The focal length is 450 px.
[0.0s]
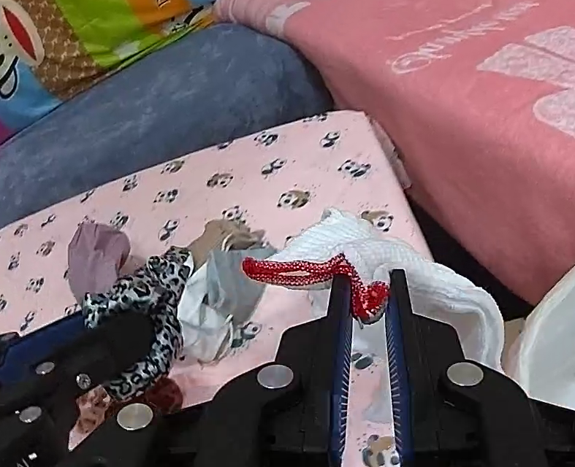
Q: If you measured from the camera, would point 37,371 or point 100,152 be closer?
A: Point 37,371
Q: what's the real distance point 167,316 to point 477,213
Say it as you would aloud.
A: Eighteen inches
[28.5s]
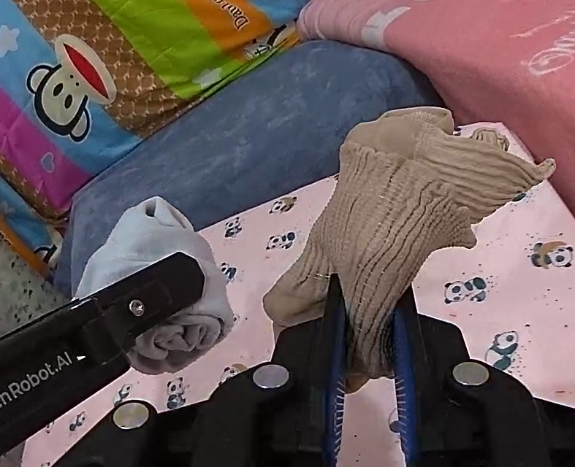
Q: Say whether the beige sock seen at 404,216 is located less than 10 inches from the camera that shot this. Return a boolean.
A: True
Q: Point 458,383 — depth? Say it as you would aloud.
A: Three inches
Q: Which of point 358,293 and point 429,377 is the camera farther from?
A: Point 358,293
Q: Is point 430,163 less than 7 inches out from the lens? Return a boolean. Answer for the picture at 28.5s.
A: True
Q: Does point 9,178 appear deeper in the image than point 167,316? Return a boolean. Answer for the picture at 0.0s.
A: True
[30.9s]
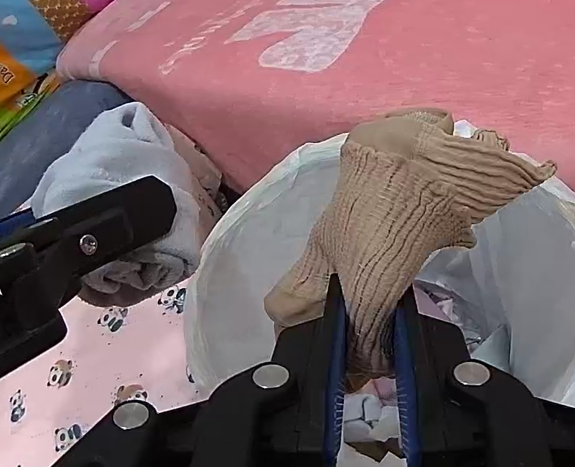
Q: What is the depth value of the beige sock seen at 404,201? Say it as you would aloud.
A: Four inches
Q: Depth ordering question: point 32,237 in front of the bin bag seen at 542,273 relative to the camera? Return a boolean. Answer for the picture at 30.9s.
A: True
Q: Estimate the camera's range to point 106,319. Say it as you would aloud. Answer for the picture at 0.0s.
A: Six inches
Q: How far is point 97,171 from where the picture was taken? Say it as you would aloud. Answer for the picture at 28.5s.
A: Thirty-eight inches
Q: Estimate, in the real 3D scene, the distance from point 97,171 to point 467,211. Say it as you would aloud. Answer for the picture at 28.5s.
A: Thirty-nine inches
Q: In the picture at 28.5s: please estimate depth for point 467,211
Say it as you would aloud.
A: Four inches
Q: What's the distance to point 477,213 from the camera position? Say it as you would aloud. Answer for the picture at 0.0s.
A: Twenty inches
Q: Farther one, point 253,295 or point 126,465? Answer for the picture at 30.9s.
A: Point 253,295
